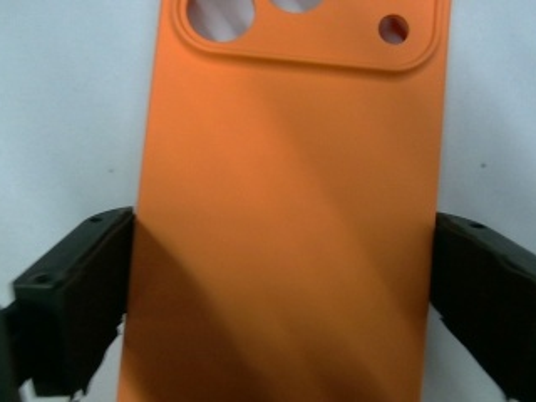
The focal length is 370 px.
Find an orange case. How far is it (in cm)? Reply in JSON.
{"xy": [285, 215], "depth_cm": 8.1}
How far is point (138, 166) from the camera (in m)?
0.10
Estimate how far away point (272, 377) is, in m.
0.08
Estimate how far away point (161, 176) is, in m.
0.08
